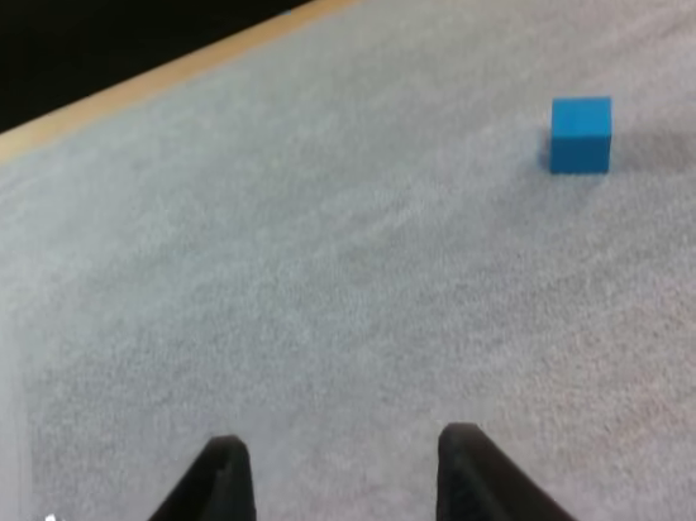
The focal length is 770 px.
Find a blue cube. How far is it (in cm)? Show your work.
Pixel: (582, 120)
Edge pixels: (580, 99), (580, 172)
Span in the image = 172 − 99 = 73 px
Actual span ≈ 5.3 cm
Depth = focal length × actual span / span in the image = 770 × 5.3 / 73 = 55.9 cm
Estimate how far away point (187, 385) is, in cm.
54.6
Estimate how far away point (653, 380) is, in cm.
45.8
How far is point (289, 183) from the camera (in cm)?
65.0
